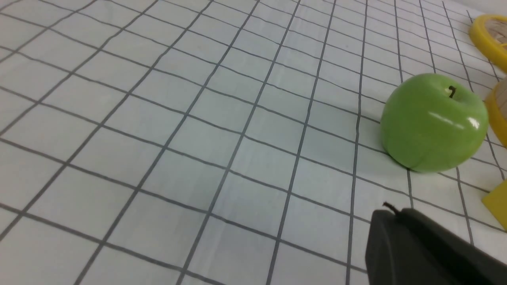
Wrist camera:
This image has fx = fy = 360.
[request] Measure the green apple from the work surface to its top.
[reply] approx. 69 millimeters
